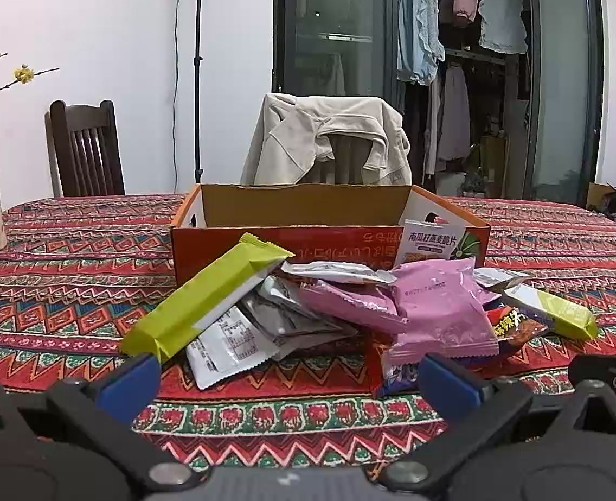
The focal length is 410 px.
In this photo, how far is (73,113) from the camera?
91.1 centimetres

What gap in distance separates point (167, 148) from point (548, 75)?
2437 millimetres

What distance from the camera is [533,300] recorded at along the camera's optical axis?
13.88 inches

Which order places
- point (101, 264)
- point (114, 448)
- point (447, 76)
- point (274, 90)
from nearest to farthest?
point (114, 448) < point (101, 264) < point (274, 90) < point (447, 76)

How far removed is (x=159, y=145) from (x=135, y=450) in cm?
185.9

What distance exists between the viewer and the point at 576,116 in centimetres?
232.1

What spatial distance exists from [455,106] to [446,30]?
2.419 feet

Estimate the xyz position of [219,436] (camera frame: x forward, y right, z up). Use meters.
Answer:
(0.218, -0.051, -0.110)

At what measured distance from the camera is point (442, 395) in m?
0.12

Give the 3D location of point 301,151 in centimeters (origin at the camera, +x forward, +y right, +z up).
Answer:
(135.2, -2.2, 33.5)

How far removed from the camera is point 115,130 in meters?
1.19

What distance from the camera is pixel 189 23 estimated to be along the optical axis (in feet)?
5.58

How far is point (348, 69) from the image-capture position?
7.077 feet

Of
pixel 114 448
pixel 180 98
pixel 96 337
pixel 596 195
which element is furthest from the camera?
pixel 596 195

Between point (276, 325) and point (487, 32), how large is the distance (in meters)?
3.31

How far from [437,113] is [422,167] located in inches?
19.73

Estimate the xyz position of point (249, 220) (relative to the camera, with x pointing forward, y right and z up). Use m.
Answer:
(0.595, -0.086, 0.044)

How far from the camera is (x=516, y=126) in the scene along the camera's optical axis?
140.84 inches

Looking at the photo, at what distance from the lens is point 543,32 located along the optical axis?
2.09 meters

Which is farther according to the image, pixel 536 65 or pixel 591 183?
pixel 591 183

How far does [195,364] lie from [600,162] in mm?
3144

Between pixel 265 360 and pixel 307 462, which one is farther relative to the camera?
pixel 265 360
